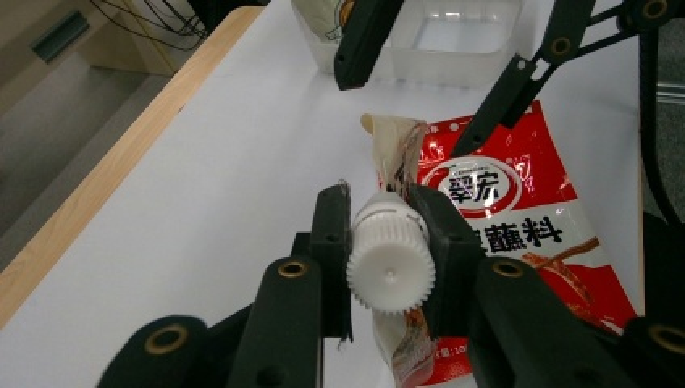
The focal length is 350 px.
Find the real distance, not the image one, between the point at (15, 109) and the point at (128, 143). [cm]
180
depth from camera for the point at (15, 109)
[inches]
66
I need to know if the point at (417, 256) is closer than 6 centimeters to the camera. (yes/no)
no
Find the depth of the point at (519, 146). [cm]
31
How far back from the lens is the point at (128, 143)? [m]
0.47
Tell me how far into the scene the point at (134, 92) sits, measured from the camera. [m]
1.57
